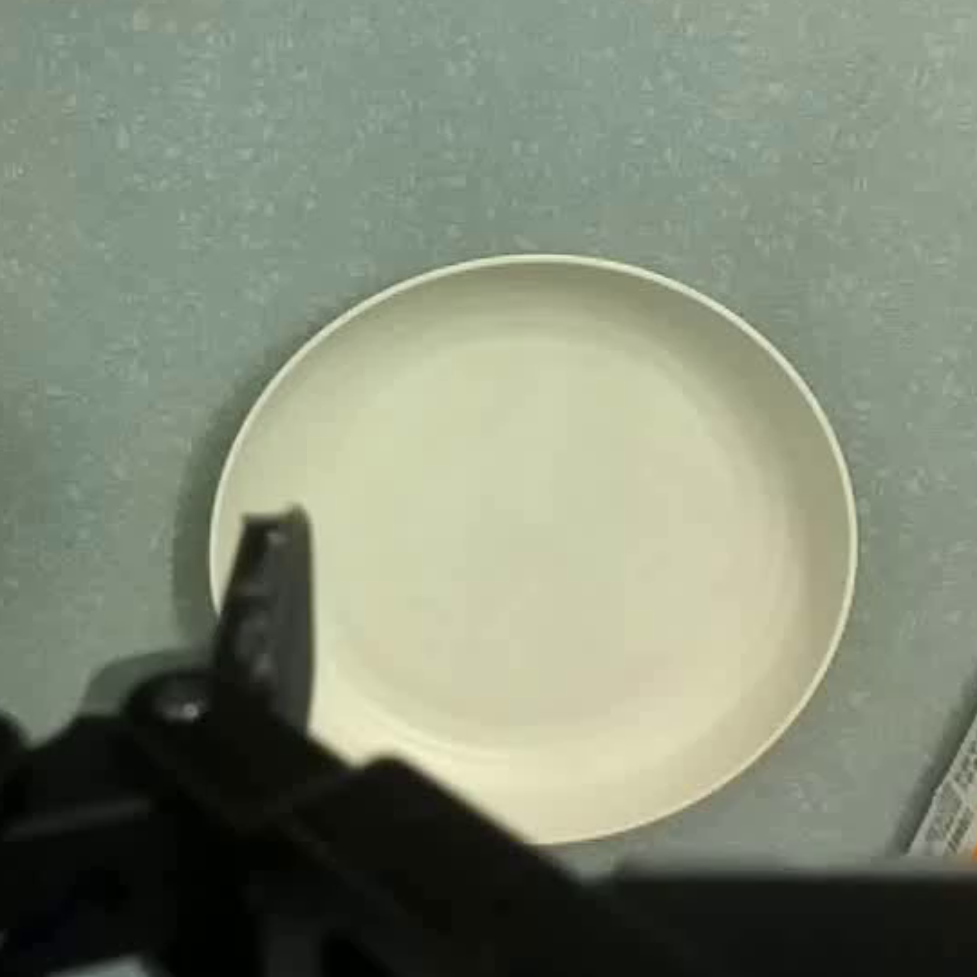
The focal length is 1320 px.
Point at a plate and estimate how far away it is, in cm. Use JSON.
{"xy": [576, 501], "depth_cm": 54.4}
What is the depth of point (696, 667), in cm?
56.2
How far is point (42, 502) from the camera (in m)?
0.55
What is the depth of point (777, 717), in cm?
54.8
